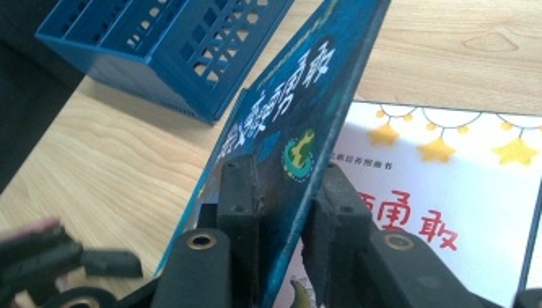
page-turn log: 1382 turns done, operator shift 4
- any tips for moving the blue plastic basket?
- Grip it firmly by a side wall and keep it level so nothing inside tips out.
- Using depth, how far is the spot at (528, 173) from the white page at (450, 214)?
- About 4.4 cm
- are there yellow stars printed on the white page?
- Yes, yellow stars hang along its top edge.
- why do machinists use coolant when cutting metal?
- It carries away heat and reduces friction, so the cutting tool lasts longer.
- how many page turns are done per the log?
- 1382 turns
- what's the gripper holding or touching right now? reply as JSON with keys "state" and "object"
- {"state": "holding", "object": "dark blue book cover"}
